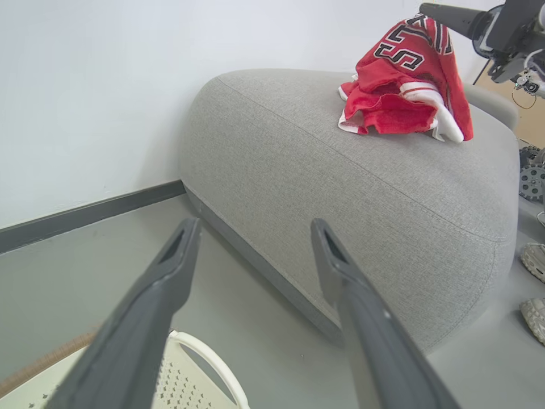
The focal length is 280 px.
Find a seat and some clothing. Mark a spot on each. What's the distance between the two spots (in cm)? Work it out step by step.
Seat: pixel (343, 187), depth ≈ 35.4 cm
Clothing: pixel (402, 85), depth ≈ 36.2 cm
Offset in the image plane ≈ 16.2 cm
Depth offset = 36.2 − 35.4 = 0.8 cm
Straight-line distance = √(offset in the image plane² + depth offset²) = √(16.2² + 0.8²) = 16.2 cm
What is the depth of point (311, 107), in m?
0.411
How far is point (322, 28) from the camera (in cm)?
69.3
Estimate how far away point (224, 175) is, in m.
0.470
